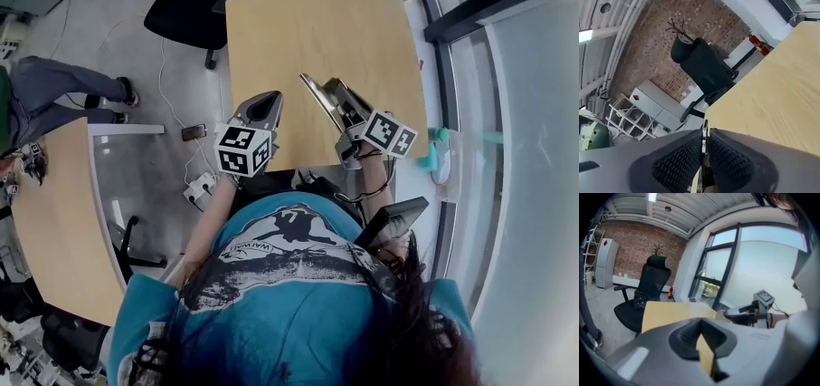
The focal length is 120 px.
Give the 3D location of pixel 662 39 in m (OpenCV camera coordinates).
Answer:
(-0.878, -1.282, 2.456)

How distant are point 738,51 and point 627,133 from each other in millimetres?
4180

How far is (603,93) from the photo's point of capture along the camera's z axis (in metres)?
3.409

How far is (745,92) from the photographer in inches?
16.60

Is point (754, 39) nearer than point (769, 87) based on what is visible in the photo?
No

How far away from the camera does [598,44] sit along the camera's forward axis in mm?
2205

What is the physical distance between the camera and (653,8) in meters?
2.066

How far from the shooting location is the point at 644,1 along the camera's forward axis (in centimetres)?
187.7

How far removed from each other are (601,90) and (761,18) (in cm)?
455.5

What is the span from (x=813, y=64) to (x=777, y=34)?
119.8 centimetres

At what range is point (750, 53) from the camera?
2.342 meters

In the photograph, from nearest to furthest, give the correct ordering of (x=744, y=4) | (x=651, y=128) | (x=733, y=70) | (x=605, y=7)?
(x=744, y=4) < (x=605, y=7) < (x=733, y=70) < (x=651, y=128)

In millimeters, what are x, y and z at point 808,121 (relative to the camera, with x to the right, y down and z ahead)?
(204, 58, 179)

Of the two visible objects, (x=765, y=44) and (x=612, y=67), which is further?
(x=612, y=67)

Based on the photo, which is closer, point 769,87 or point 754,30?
point 769,87

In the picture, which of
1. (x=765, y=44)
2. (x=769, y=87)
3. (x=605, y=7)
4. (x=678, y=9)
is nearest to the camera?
(x=769, y=87)

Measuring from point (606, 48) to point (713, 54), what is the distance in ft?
10.874

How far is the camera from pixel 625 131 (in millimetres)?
3834

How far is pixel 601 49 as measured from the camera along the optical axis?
241.0 cm

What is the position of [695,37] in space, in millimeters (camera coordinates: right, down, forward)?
(-104, -1267, 2327)

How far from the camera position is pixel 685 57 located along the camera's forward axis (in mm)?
1000

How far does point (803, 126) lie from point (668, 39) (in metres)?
2.774

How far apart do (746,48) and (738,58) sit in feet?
0.940
